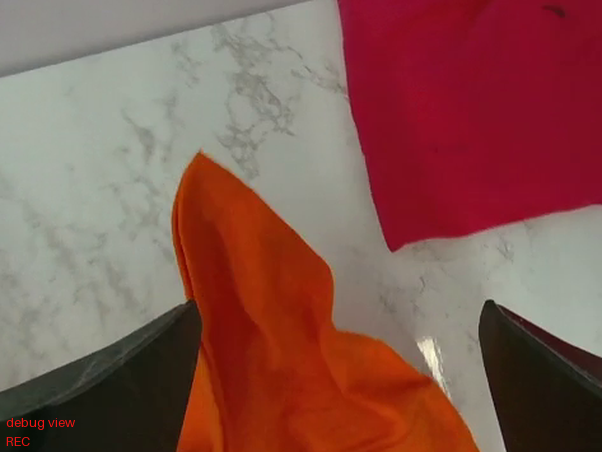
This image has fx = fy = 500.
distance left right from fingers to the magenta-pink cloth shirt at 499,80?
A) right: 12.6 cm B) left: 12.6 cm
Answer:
A
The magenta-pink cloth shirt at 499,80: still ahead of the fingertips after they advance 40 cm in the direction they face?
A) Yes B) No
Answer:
B
